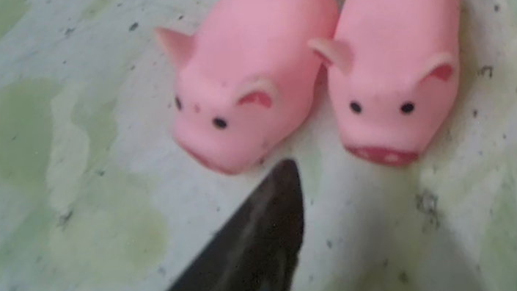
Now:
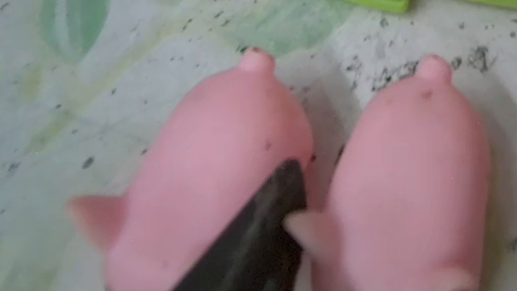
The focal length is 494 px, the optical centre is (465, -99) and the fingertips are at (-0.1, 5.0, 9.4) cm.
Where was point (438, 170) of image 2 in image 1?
out of view
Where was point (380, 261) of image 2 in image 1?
[381, 62]
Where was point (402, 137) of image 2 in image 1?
out of view
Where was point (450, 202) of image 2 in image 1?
[434, 19]
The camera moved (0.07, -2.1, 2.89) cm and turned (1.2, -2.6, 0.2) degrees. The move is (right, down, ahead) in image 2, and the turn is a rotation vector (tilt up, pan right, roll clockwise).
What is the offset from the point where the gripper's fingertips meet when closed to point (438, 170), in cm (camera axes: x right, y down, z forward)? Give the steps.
Match in image 1: out of view, so can't triangulate
Depth by eye ≈ 8.9 cm
Right of the camera ≈ -0.5 cm
Down from the camera ≈ 4.5 cm
Offset = (right, down, depth) − fingertips = (-0.5, 4.5, 8.9) − (-0.1, 5.0, 9.4) = (-0.4, -0.5, -0.5) cm
Is that point where the fingertips would close? yes
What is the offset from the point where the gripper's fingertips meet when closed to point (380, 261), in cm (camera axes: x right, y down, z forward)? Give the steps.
Match in image 1: (381, 62)
Lens distortion: small
With the camera's turn undone = (381, 62) rotated by (-1.2, 2.6, -0.2) degrees = (404, 73)
Parallax in y = 73 − 261 = -188 px
Pixels from centre = 73 − (-99) = 172 px
Depth = (focal length × move down − pixels from centre × move ahead) / parallax = (494 × (-2.1) − 172 × 2.89) / (-188) = (-1037.4 − 497.08) / (-188) = -1534.48 / (-188) = 8.2 cm
Right of the camera ≈ -1.4 cm
Down from the camera ≈ 5.6 cm
Offset = (right, down, depth) − fingertips = (-1.4, 5.6, 8.2) − (-0.1, 5.0, 9.4) = (-1.3, 0.6, -1.2) cm
Is that point where the fingertips would close? yes
